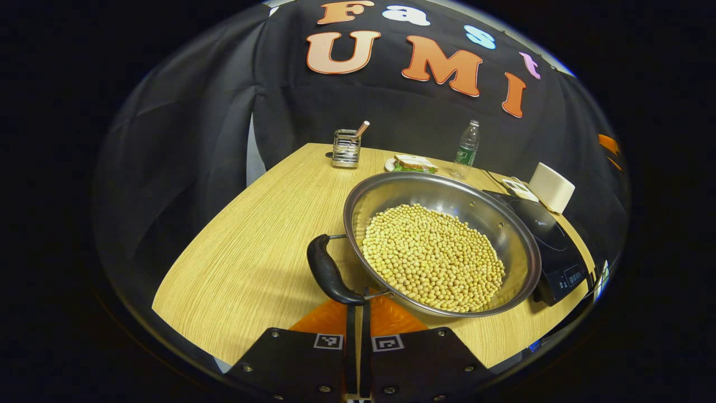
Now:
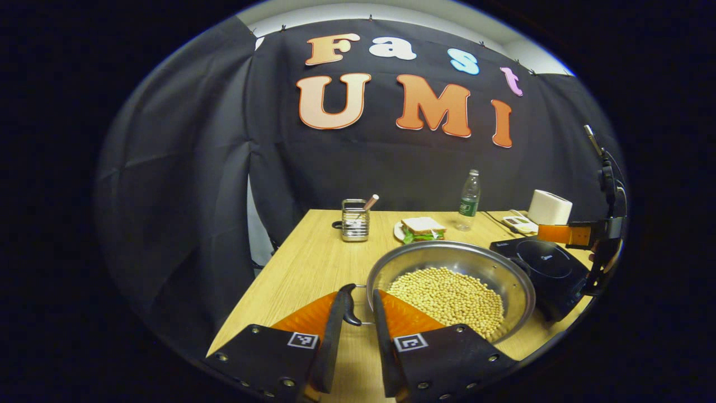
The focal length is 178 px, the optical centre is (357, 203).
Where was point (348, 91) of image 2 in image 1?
[357, 44]
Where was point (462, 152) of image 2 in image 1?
[468, 109]
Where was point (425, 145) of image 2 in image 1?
[429, 96]
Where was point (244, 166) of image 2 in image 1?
[249, 106]
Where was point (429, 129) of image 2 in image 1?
[435, 82]
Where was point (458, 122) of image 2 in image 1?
[467, 82]
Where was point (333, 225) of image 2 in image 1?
[326, 154]
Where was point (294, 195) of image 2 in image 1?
[295, 132]
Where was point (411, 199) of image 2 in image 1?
[410, 145]
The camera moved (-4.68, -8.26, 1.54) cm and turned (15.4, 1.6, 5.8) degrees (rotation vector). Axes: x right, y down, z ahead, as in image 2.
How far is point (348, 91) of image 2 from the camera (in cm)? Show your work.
Same point in image 1: (357, 44)
Lens distortion: too large to triangulate
Estimated depth ≈ 60.9 cm
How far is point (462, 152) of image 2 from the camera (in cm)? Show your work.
Same point in image 1: (468, 109)
Lens distortion: too large to triangulate
Estimated depth ≈ 64.4 cm
